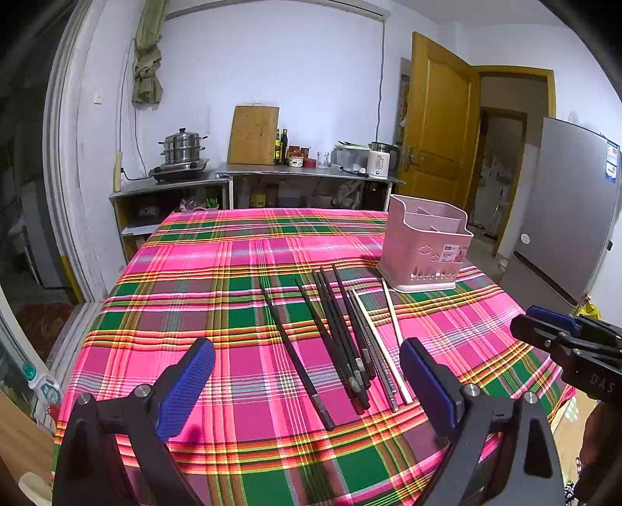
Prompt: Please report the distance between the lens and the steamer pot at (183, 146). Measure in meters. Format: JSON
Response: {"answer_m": 1.123}

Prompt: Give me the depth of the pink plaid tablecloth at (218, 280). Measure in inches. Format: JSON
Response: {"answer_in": 14.2}

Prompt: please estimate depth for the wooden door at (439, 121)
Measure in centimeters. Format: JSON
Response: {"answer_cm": 134.5}

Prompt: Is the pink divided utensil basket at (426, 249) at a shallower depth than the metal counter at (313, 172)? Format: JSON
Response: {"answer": true}

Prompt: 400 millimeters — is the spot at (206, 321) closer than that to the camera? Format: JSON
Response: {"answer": true}

